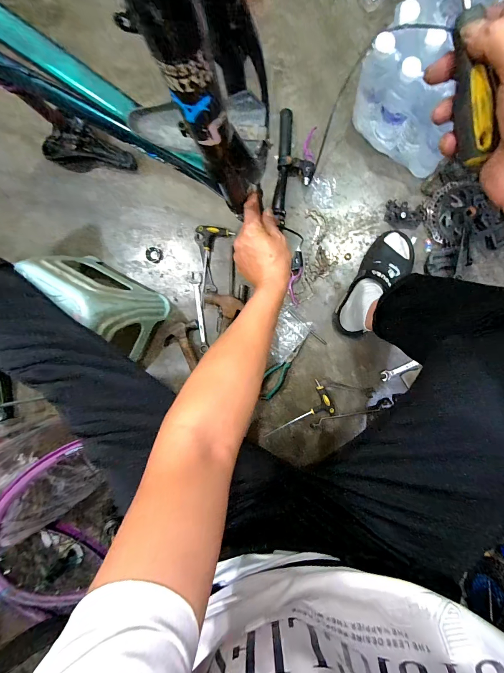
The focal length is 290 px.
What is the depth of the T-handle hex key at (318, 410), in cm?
77.9
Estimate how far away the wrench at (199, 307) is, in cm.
78.8
